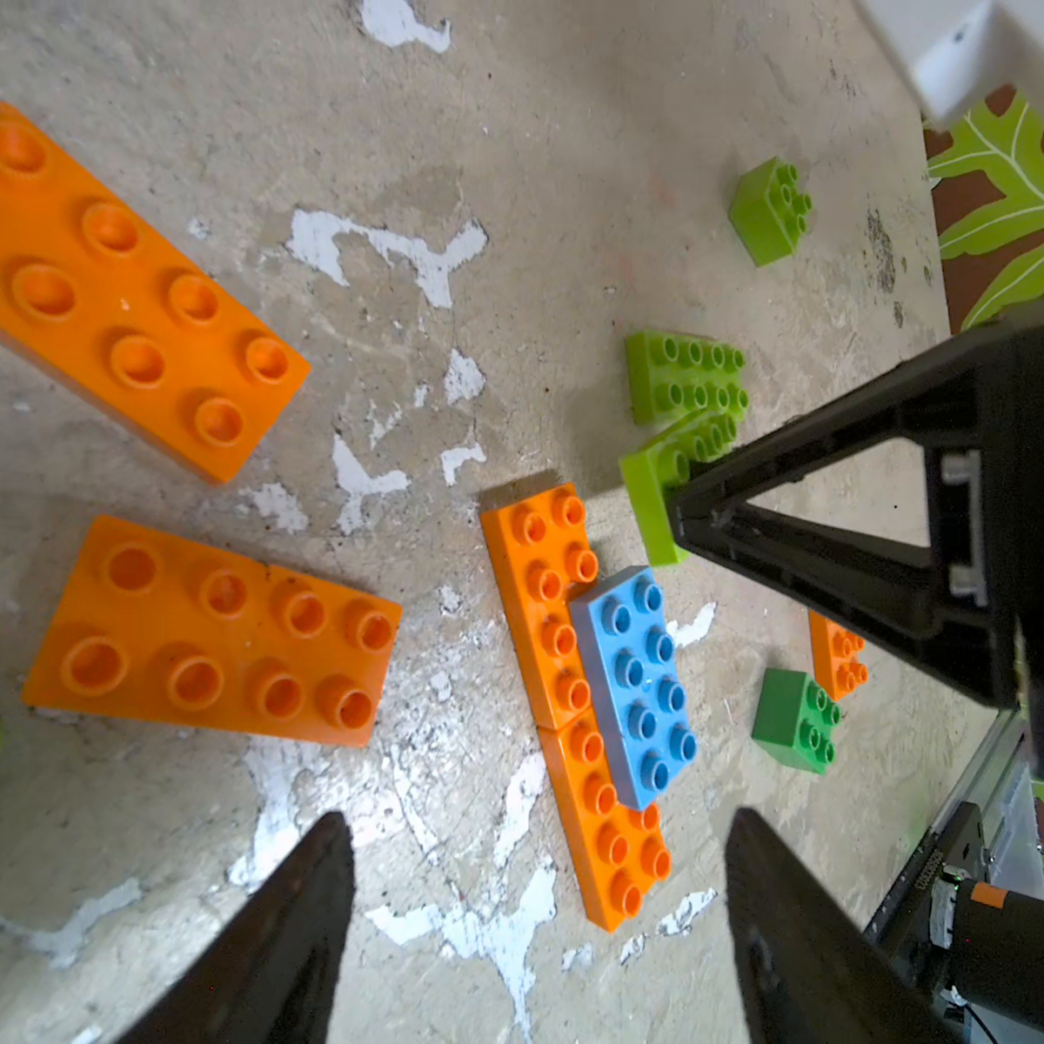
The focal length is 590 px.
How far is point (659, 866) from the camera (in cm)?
19.5
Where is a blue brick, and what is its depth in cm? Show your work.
Pixel: (625, 643)
Edge pixels: (610, 579), (663, 790)
Apparent size = √((663 − 610)² + (790 − 579)²) = 218 px
Real size ≈ 6.6 cm
Distance = focal length × real size ÷ apparent size = 590 × 6.6 ÷ 218 = 17.9 cm
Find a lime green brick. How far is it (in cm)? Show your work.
Pixel: (771, 211)
Edge pixels: (751, 170), (792, 253)
Apparent size = √((792 − 751)² + (253 − 170)²) = 93 px
Real size ≈ 4.2 cm
Distance = focal length × real size ÷ apparent size = 590 × 4.2 ÷ 93 = 26.6 cm
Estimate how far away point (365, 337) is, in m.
0.152
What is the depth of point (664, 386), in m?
0.216
